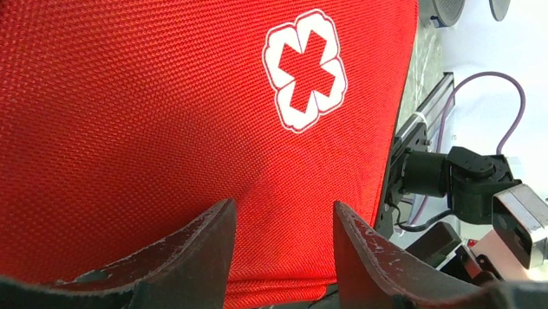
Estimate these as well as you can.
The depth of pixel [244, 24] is 15.5 centimetres.
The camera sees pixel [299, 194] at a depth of 20.0 centimetres.
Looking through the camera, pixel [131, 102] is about 12.3 centimetres away.
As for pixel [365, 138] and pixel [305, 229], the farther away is pixel [365, 138].
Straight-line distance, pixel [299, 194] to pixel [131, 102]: 10.4 centimetres.
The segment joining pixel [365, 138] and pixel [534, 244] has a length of 12.4 centimetres.
